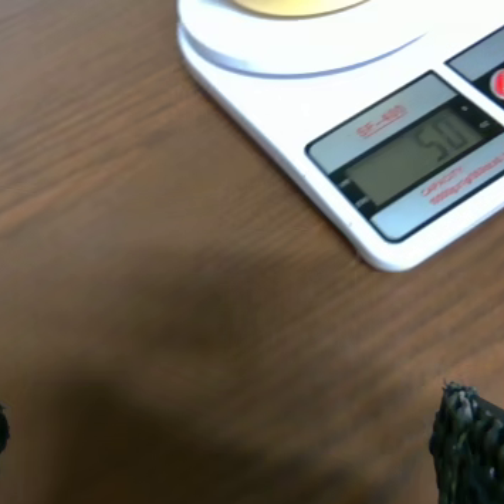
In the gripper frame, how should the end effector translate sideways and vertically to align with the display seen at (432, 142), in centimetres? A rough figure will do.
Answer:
right by 8 centimetres and up by 3 centimetres
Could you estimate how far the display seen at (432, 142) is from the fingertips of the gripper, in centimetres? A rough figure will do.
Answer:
14 centimetres
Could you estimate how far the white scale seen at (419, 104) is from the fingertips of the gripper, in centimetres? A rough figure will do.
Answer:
16 centimetres
